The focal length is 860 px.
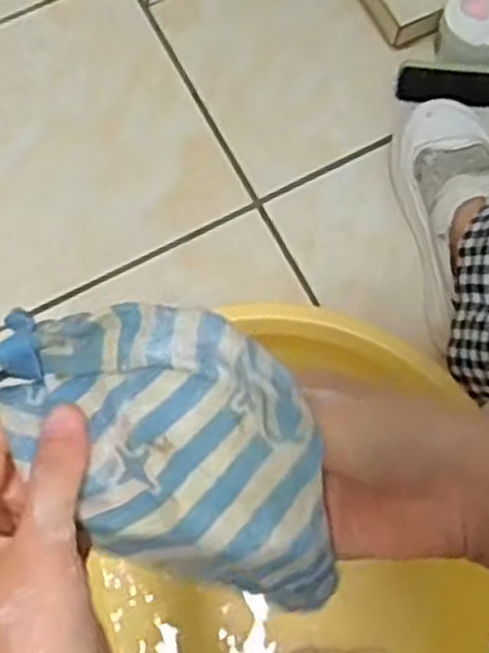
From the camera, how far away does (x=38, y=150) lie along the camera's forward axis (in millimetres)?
850

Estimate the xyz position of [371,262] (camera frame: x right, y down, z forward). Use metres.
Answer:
(0.121, -0.061, 0.813)

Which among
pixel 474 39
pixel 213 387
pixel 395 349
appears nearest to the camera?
pixel 213 387

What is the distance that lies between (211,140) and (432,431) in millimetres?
597

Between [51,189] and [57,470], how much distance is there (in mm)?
564

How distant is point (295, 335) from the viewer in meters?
0.667

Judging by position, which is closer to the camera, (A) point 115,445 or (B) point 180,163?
(A) point 115,445

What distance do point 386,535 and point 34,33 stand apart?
2.340 feet

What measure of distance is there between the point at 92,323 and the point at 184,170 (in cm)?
54.4

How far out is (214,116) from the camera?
0.860 metres

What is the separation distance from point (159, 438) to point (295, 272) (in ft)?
1.700

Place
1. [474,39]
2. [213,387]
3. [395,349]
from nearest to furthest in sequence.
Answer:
1. [213,387]
2. [395,349]
3. [474,39]

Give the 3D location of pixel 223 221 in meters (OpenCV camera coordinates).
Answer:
(-0.020, -0.103, 0.829)

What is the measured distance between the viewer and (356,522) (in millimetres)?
342

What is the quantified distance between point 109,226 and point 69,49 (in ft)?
0.651

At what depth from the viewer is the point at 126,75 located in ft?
2.858

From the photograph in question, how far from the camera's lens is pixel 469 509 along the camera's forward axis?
0.314m

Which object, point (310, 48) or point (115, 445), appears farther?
point (310, 48)

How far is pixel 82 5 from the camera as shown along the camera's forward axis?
883mm

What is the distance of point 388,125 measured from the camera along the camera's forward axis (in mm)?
839

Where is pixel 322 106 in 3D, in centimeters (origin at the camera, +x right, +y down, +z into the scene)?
(7.8, -22.1, 84.9)

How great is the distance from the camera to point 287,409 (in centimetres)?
30.6

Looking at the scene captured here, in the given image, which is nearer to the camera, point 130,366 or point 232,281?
point 130,366
